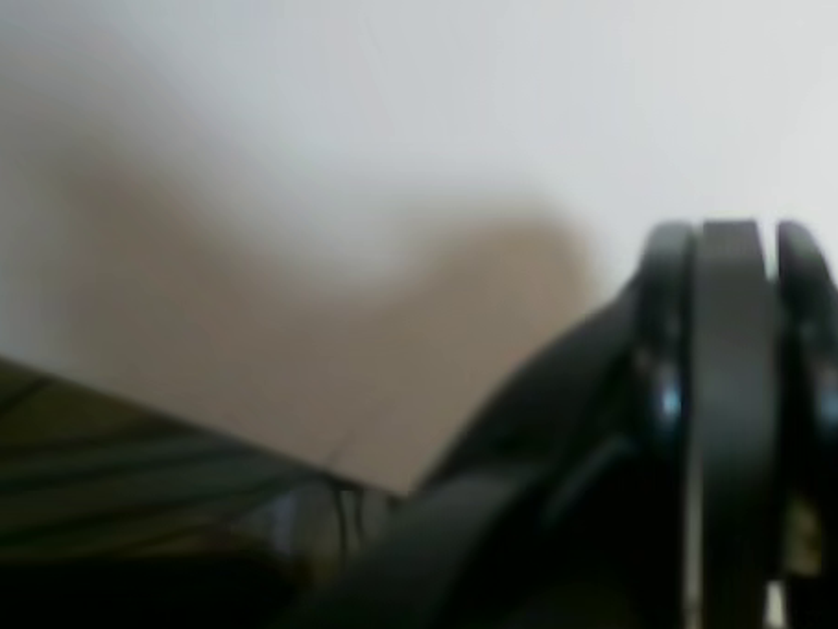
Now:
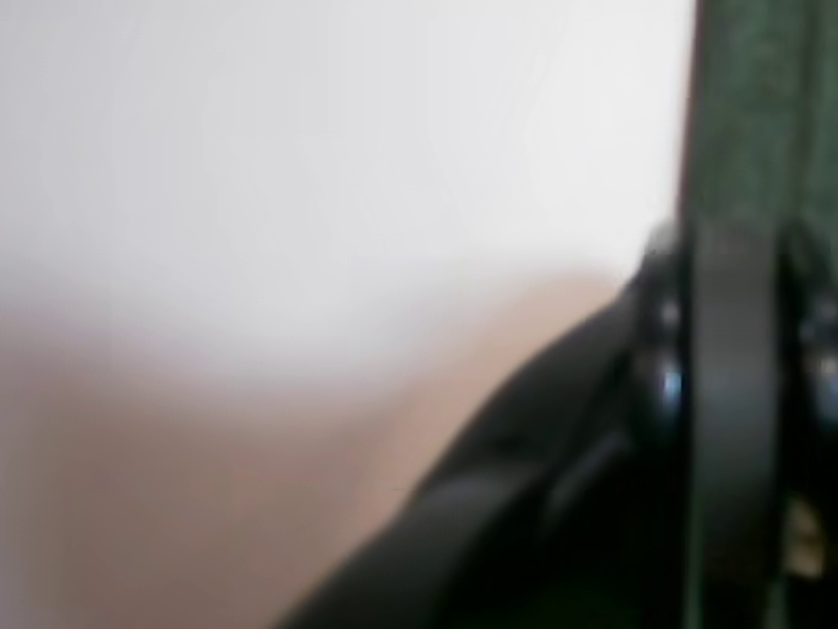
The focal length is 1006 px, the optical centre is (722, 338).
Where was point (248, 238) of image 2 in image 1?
out of view
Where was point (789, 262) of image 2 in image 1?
on the gripper
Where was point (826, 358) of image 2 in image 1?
on the gripper
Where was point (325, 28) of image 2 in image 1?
out of view
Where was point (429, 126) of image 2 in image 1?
out of view
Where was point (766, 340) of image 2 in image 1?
on the gripper
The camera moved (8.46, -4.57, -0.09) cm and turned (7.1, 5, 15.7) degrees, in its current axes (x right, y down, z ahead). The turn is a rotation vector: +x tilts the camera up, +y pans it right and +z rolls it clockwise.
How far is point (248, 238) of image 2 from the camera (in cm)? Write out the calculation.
In image 1: out of view, so can't triangulate
Depth by eye ≈ 17.3 cm
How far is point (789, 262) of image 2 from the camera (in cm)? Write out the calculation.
In image 1: it moves with the camera, so can't triangulate
Depth by eye ≈ 10.8 cm
